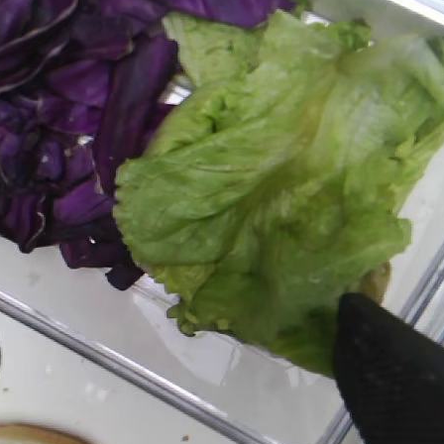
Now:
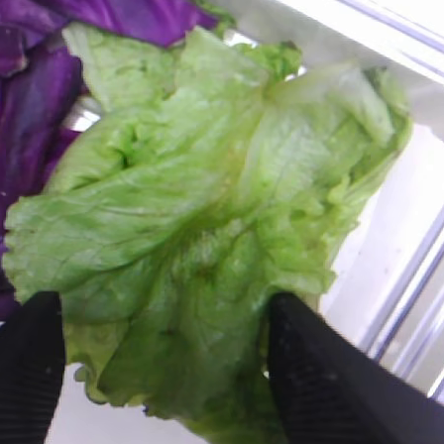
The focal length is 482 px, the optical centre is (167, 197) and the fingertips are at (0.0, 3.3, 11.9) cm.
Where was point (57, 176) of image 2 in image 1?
[156, 142]
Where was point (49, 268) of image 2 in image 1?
[150, 217]
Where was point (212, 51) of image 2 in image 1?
[291, 29]
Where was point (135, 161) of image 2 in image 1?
[222, 126]
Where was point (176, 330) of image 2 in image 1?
[257, 272]
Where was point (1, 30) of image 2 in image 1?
[112, 21]
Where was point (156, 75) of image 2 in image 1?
[241, 53]
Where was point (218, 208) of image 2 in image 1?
[296, 164]
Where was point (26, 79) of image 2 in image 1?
[131, 61]
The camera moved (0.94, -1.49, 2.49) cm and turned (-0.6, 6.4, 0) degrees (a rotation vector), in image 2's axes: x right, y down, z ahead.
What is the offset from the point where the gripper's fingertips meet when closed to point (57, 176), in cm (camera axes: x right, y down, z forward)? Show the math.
Match in image 1: (156, 142)
Lens distortion: small
Corrected for the turn = (156, 142) rotated by (0.6, -6.4, 0) degrees = (102, 136)
Shift in x = 102 - 57 = 45 px
Pixels from centre = 102 - 167 = -65 px
Depth = (focal length × move right - pixels from centre × move ahead) / shift = (482 × 0.94 - (-65) × 2.49) / 45 = (453.08 - (-161.85)) / 45 = 614.93 / 45 = 13.7 cm
Right of the camera = (x - centre x) × depth / focal length = (57 - 167) × 13.7 / 482 = -3.1 cm
Down from the camera = (y - centre y) × depth / focal length = (176 - 197) × 13.7 / 482 = -0.6 cm
Offset = (right, down, depth) - fingertips = (-3.1, -0.6, 13.7) - (0.0, 3.3, 11.9) = (-3.1, -3.9, 1.8) cm
Between the fingers? no
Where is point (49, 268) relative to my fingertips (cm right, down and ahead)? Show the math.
Match in image 1: (150, 217)
Lens distortion: small
Corrected for the turn = (150, 217) rotated by (0.6, -6.4, 0) degrees = (96, 212)
Shift in y = 212 - 268 = -56 px
Pixels from centre = 212 - 197 = 15 px
Depth = (focal length × move down - pixels from centre × move ahead) / shift = (482 × (-1.49) - 15 × 2.49) / (-56) = (-718.18 - 37.35) / (-56) = -755.53 / (-56) = 13.5 cm
Right of the camera = (x - centre x) × depth / focal length = (49 - 167) × 13.5 / 482 = -3.3 cm
Down from the camera = (y - centre y) × depth / focal length = (268 - 197) × 13.5 / 482 = 2.0 cm
Offset = (right, down, depth) - fingertips = (-3.3, 2.0, 13.5) - (0.0, 3.3, 11.9) = (-3.3, -1.3, 1.6) cm
Between the fingers? no
